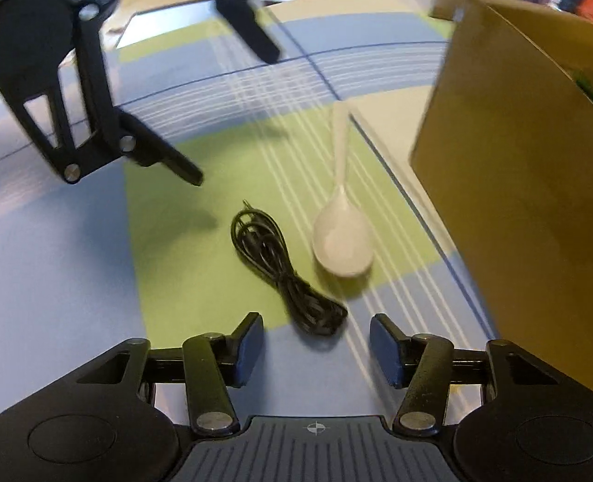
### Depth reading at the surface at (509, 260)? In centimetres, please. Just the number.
13.9

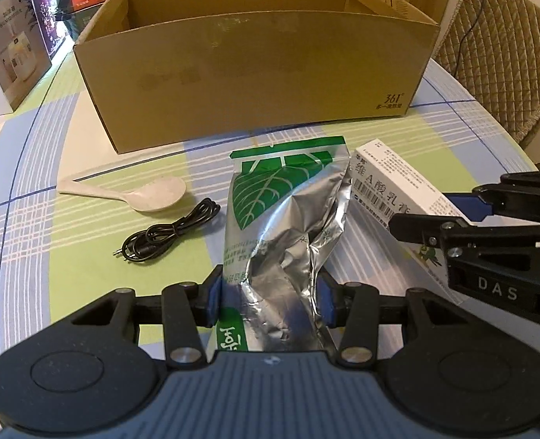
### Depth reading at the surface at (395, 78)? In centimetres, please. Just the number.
25.7

